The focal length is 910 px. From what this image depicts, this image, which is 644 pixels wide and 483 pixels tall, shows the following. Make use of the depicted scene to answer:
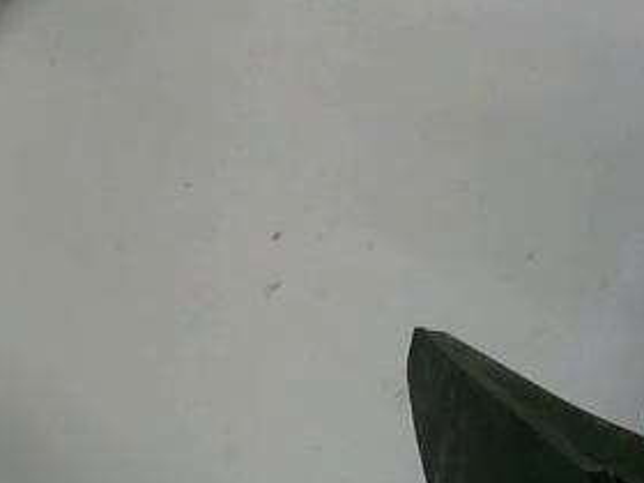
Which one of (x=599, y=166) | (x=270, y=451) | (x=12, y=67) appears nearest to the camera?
(x=599, y=166)

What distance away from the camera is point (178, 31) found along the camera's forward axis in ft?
1.782

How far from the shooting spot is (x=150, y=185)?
20.48 inches

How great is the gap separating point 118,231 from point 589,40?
0.269 m

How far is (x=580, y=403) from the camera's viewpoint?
38.0cm

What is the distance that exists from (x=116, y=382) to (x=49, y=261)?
0.325 ft

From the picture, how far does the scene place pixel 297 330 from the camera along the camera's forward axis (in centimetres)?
44.8

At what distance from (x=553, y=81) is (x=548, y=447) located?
345 mm

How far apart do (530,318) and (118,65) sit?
304 mm

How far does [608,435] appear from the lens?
103 mm

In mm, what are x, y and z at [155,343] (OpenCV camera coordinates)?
(-91, 56, 487)

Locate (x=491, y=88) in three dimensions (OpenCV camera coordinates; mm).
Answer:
(76, -71, 435)

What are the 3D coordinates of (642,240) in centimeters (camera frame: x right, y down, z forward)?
(12.6, -0.1, 38.5)

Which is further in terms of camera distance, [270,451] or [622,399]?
[270,451]

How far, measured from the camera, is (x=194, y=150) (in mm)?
511

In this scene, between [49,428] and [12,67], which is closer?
[49,428]

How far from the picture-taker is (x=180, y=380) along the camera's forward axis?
0.474 meters

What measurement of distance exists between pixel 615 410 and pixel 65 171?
349 millimetres

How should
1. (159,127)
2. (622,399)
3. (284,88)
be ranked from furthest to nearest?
(159,127) → (284,88) → (622,399)

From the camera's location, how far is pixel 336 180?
18.16 inches

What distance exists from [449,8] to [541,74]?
0.062 meters

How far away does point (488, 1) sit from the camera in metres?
0.448

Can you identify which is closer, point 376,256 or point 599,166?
point 599,166
